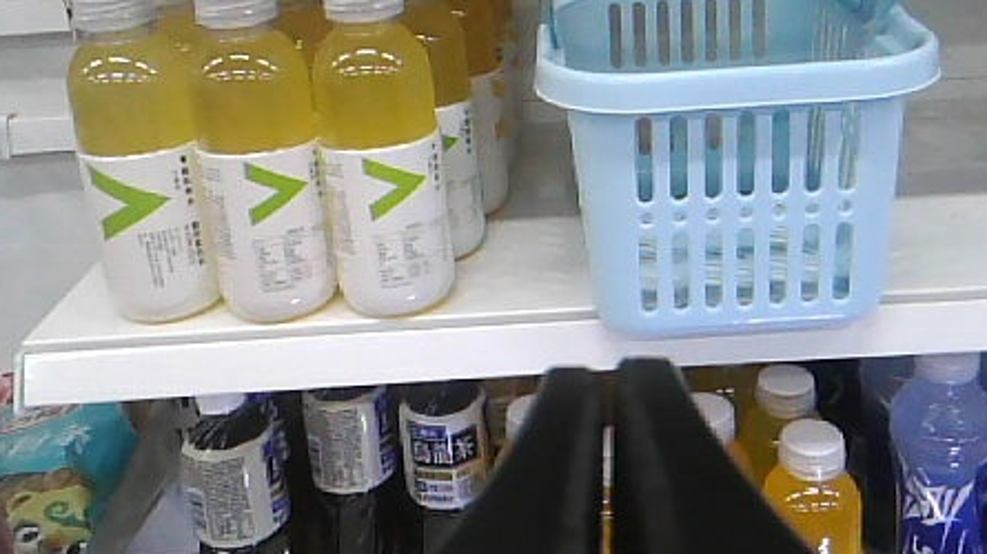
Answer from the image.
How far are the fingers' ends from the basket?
39.0 centimeters in a straight line.
